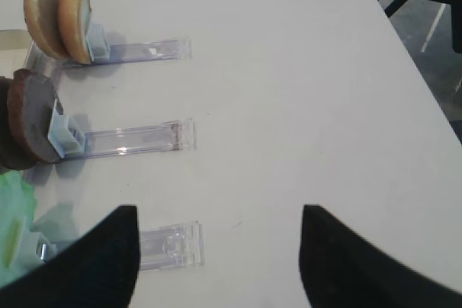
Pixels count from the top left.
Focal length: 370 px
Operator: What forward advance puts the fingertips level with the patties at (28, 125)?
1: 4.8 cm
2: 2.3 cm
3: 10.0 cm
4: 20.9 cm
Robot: 4
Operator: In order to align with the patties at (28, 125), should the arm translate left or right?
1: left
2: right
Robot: 1
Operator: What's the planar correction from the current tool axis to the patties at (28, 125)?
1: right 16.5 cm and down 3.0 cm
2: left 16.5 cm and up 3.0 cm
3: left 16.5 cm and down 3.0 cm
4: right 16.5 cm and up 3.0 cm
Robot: 3
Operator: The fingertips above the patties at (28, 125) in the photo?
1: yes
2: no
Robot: 2
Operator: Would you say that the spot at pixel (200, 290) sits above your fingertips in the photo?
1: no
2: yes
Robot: 1
